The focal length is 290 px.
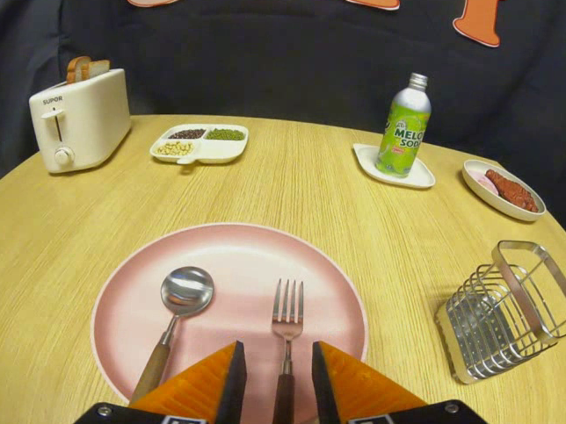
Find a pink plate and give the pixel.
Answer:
(237,254)

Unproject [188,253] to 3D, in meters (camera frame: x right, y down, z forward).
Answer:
(-0.086, 0.042, 0.250)

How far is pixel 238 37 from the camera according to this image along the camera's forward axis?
22.35 inches

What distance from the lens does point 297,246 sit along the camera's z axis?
25.6cm

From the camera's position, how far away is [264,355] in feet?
0.597

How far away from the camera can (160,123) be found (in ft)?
1.869

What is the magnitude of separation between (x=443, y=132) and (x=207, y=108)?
64.2cm

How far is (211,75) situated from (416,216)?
605 mm

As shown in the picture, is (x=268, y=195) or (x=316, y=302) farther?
(x=268, y=195)

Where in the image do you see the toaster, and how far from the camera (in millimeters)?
[79,120], 319 millimeters

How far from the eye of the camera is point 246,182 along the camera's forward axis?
1.263 feet

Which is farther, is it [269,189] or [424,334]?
[269,189]

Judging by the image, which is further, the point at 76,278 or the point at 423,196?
the point at 423,196

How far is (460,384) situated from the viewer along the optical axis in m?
0.162

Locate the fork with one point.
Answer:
[286,359]

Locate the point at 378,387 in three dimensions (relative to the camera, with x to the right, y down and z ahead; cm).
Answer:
(3.8, 7.8, 8.8)

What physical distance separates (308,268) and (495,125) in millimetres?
810

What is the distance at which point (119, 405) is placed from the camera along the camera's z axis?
0.420ft

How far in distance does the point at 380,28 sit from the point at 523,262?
0.637m

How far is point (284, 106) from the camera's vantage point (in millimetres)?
681
